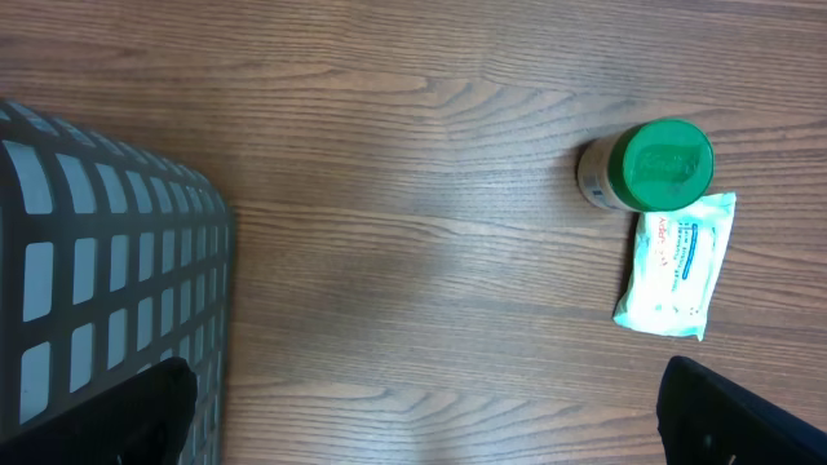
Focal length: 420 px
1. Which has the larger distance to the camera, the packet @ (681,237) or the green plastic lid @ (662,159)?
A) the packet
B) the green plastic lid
A
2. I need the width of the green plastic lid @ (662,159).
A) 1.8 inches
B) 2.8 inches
B
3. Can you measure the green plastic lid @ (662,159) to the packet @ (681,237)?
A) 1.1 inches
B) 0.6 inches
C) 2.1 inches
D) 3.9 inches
D
